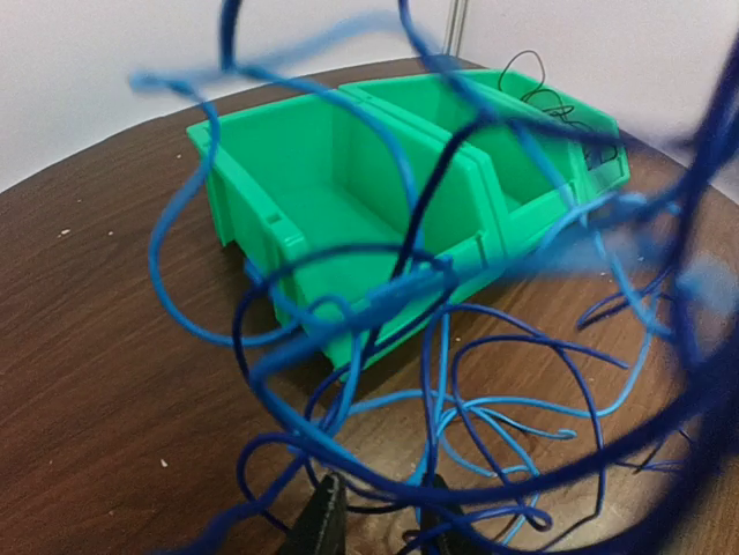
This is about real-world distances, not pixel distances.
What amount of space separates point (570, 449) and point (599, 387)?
4.8 cm

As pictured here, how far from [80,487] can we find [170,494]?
0.174 feet

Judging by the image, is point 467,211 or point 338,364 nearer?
point 338,364

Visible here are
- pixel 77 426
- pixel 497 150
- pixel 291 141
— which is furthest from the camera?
pixel 497 150

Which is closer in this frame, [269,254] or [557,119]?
[269,254]

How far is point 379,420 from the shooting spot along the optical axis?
0.18 metres

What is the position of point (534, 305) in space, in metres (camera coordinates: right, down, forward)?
(0.103, 0.011, 0.244)

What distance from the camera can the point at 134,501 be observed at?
14.0cm

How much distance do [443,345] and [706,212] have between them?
45.4 centimetres

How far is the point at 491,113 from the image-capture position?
30.1 centimetres

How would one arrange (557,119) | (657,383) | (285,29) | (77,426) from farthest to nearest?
1. (285,29)
2. (557,119)
3. (657,383)
4. (77,426)

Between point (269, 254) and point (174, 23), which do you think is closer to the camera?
point (269, 254)

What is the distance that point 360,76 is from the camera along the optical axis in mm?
540

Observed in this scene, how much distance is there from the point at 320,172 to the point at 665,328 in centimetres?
29.8

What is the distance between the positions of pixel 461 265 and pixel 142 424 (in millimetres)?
189

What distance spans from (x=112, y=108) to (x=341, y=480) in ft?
1.72

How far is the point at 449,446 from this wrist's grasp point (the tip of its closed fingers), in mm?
93

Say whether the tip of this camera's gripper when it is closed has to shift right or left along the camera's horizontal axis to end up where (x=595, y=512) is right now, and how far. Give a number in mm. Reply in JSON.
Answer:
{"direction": "right", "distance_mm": 107}

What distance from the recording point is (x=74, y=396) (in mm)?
169

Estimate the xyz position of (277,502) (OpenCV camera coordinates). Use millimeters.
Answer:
(-45, 95, 152)

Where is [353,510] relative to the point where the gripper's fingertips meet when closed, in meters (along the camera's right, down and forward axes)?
(-0.012, 0.045, 0.060)

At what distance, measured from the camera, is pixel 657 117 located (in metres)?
0.51

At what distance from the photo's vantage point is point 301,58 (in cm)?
53.7

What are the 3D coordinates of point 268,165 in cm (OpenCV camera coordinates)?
(-8.1, -9.0, 26.8)

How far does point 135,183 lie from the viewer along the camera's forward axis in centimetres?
31.0

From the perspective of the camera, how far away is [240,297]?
0.752 feet

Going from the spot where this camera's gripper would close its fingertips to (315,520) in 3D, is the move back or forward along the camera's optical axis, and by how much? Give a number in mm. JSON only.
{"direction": "back", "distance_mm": 24}
